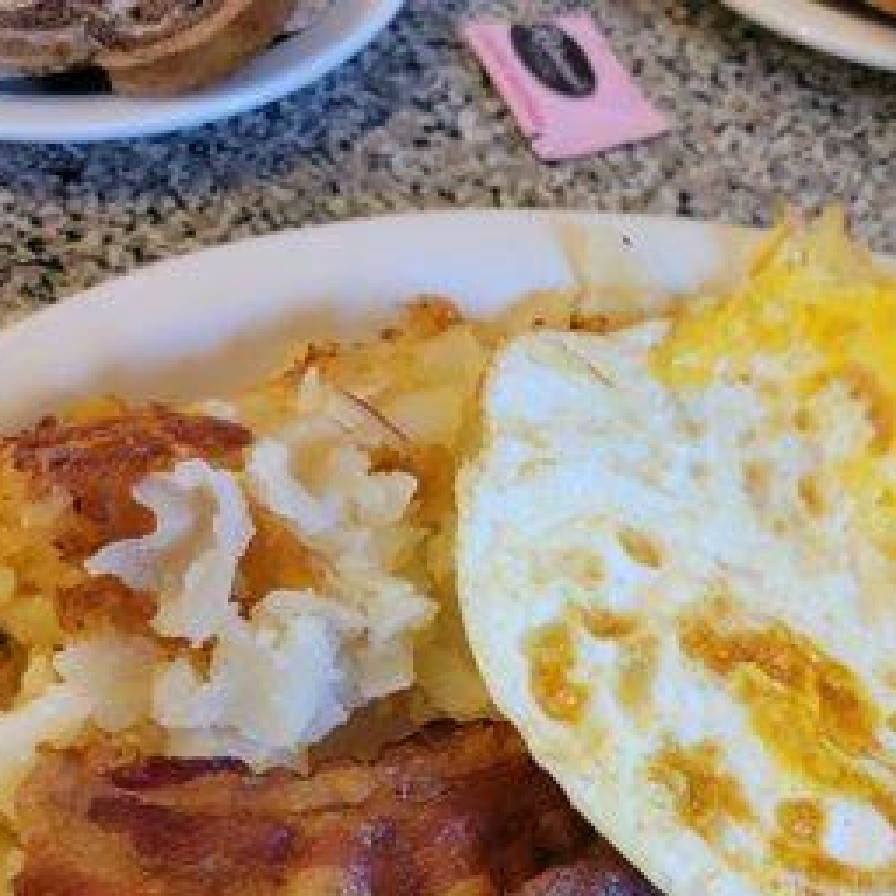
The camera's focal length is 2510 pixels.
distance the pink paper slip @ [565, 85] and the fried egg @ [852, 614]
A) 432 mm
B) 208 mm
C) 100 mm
B
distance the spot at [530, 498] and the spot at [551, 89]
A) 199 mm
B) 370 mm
A
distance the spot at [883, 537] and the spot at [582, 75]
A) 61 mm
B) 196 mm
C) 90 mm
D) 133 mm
B
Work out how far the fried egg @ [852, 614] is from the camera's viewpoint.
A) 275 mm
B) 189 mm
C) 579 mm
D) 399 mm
D
